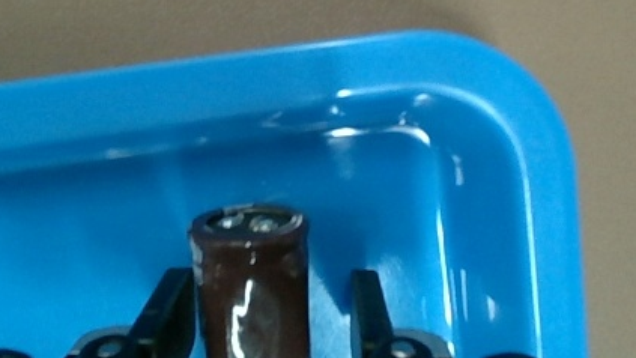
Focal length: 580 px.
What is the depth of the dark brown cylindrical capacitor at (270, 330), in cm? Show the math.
True size ≈ 2.5 cm
Opposite edges: (202, 332), (308, 329)
Apparent size = √((308 − 202)² + (332 − 329)²) = 106 px
Distance from the camera = focal length × true size / apparent size = 580 × 2.5 / 106 = 13.7 cm
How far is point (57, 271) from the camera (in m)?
0.156
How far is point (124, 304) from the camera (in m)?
0.159
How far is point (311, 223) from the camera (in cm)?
15.9
